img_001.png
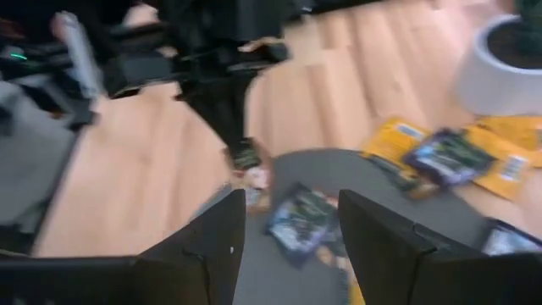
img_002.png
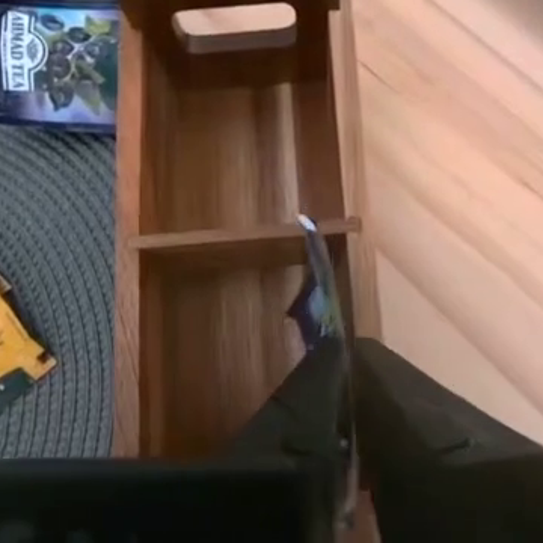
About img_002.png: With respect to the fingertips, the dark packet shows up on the left side of the frame.
